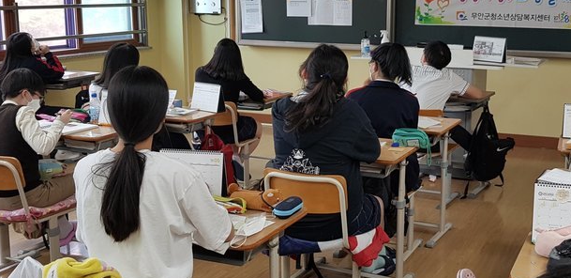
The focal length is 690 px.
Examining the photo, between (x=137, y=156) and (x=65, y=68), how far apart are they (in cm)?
553

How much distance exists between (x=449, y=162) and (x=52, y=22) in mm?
4450

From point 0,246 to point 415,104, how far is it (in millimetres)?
2524

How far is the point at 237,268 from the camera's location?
13.3 feet

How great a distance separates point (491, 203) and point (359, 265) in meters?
2.28

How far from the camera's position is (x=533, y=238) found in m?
2.30

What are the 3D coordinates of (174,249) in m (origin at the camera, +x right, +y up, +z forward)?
(-0.33, -0.33, 2.10)

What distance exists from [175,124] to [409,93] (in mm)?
1595

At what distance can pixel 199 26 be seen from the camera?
27.3 ft

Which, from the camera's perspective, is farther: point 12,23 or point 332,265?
point 12,23

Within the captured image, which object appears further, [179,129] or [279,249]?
[179,129]

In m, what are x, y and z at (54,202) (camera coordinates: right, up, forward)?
(-1.22, -0.33, 3.77)

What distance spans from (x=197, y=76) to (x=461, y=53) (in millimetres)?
2111

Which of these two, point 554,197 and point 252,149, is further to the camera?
point 252,149

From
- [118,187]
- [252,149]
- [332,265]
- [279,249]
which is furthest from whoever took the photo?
[252,149]

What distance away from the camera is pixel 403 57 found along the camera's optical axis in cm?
399

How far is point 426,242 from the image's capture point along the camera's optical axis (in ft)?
14.4

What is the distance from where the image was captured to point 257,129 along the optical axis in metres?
5.65

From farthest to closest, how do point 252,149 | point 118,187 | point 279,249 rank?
1. point 252,149
2. point 279,249
3. point 118,187

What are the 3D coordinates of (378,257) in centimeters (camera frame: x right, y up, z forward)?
(51, -64, 377)

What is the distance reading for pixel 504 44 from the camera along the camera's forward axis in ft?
18.5

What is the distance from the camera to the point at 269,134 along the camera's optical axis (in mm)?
7699

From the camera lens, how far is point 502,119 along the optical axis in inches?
276
